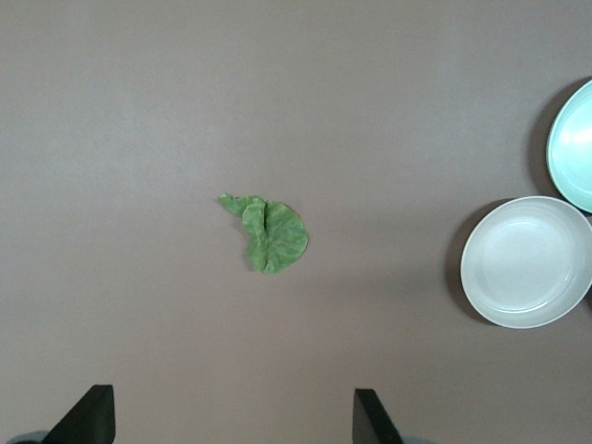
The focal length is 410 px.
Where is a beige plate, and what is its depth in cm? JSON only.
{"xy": [526, 262], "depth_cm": 60.7}
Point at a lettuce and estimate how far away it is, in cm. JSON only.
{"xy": [272, 234], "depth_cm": 61.1}
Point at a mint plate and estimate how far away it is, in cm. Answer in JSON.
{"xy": [576, 147], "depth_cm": 57.4}
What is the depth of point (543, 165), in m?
0.589
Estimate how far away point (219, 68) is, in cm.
57.7
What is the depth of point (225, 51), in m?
0.573
